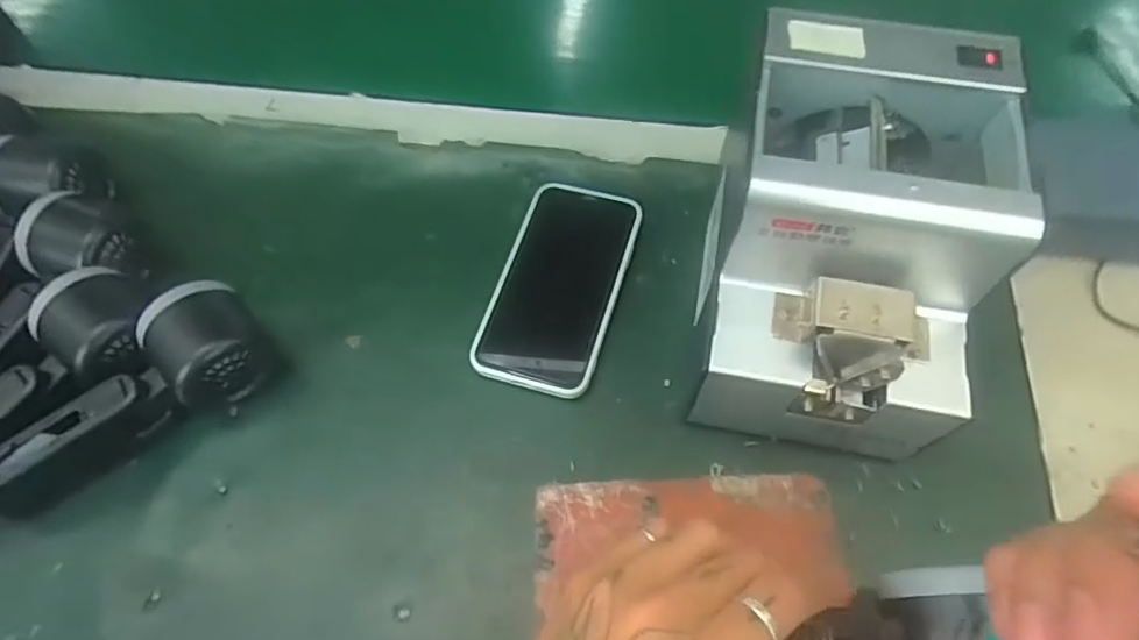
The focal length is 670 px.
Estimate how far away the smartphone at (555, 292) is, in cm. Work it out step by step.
Edge pixels: (588, 188), (523, 387)
Physical span across the view ≈ 13.4 cm
Apparent span = √((588 - 523)² + (387 - 188)²) = 209 px
Depth = focal length · physical span / apparent span = 670 · 13.4 / 209 = 43.0 cm
